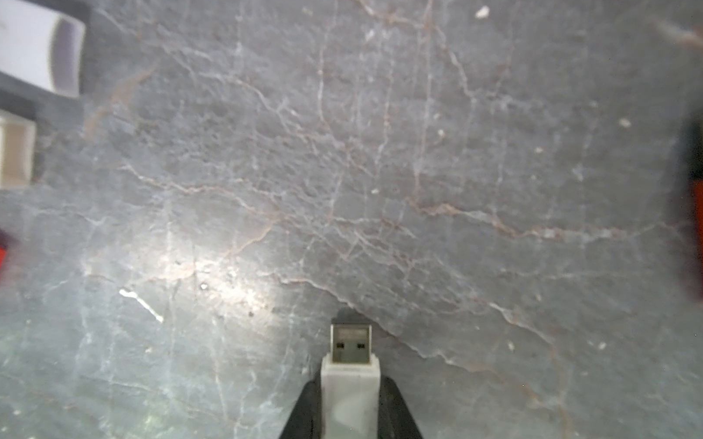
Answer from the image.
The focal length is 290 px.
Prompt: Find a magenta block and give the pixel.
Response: This photo doesn't show any magenta block.

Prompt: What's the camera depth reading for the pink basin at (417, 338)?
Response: I can't spot any pink basin.

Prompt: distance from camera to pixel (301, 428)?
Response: It's roughly 7.0 cm from the lens.

